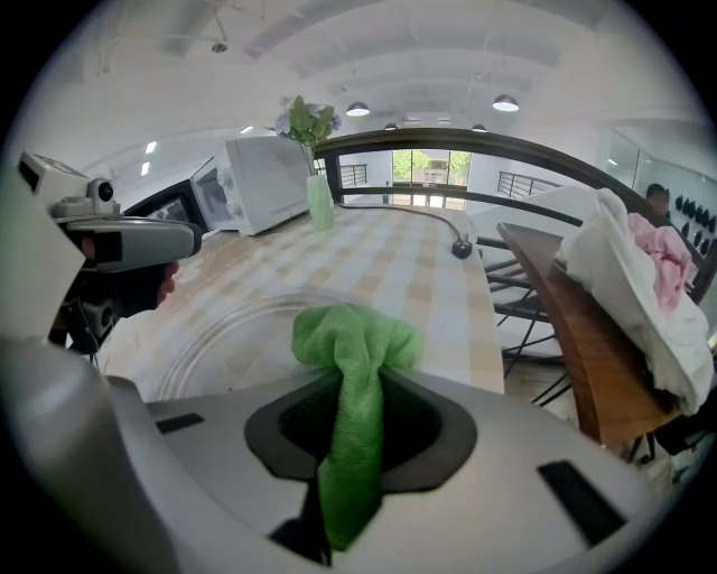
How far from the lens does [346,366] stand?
96 millimetres

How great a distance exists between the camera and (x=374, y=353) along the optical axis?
105 mm

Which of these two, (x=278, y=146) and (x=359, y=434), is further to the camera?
(x=278, y=146)

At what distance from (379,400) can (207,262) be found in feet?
1.56

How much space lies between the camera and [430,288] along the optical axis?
198 millimetres

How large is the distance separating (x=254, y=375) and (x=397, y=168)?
7.00 m

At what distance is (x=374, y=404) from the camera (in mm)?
91

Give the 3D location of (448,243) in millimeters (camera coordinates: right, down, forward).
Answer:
(160, -76, 291)

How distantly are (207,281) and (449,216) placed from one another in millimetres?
593

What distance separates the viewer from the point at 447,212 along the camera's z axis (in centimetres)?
45.6

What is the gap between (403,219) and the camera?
417 millimetres

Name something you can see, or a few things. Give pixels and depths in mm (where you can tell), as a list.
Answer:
- green cloth (355,336): 106 mm
- glass plate (212,336)

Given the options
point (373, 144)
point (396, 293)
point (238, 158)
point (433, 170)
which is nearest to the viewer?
point (396, 293)

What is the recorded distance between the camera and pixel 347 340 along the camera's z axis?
0.10 meters

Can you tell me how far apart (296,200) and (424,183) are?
6536mm

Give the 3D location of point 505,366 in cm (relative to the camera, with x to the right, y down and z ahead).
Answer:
(85.4, 48.5, 77.5)

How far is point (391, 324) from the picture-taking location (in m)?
0.13

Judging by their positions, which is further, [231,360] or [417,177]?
[417,177]
